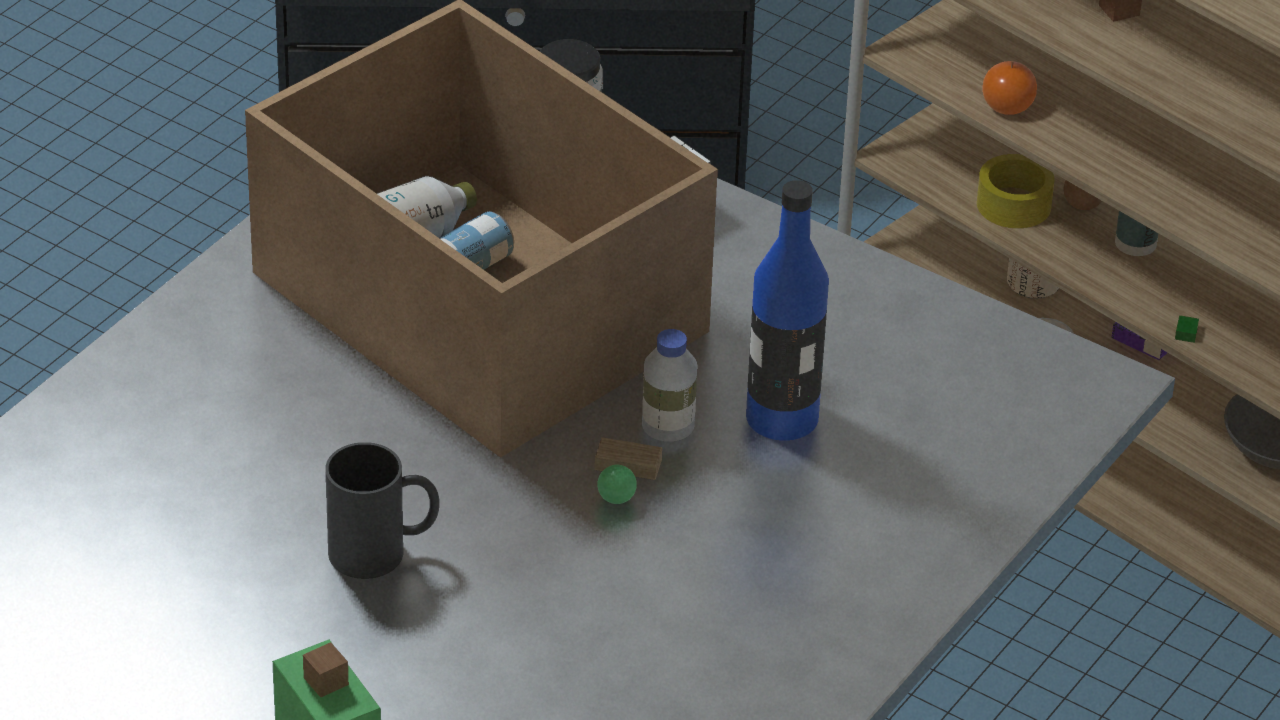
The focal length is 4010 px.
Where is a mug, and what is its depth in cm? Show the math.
Pixel: (369, 509)
Endpoints: (381, 445), (385, 574)
Span in the image = sqrt((385 - 381)^2 + (574 - 445)^2) = 129 px
Actual span ≈ 12.9 cm
Distance from the camera = focal length * actual span / span in the image = 4010 * 12.9 / 129 = 401.0 cm
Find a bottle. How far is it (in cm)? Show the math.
Pixel: (788, 326)
Endpoints: (752, 307), (826, 313)
Span in the image = sqrt((826 - 752)^2 + (313 - 307)^2) = 74 px
Actual span ≈ 7.6 cm
Distance from the camera = focal length * actual span / span in the image = 4010 * 7.6 / 74 = 411.8 cm
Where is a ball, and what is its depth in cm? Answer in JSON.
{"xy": [617, 484], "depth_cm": 403.9}
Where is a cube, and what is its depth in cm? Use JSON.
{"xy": [325, 669], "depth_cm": 371.4}
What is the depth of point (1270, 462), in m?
5.189
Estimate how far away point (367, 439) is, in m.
4.130
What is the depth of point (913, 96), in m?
6.139
